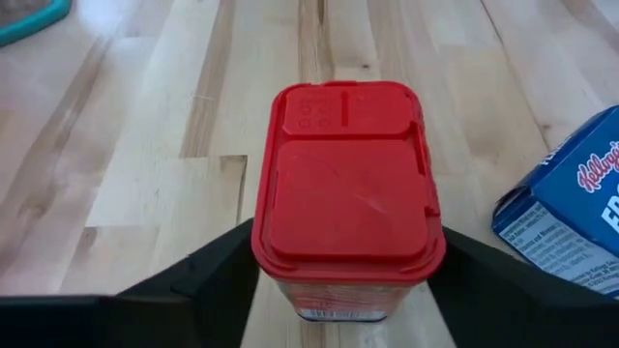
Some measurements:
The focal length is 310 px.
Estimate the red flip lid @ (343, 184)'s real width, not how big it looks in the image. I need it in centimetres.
4.6

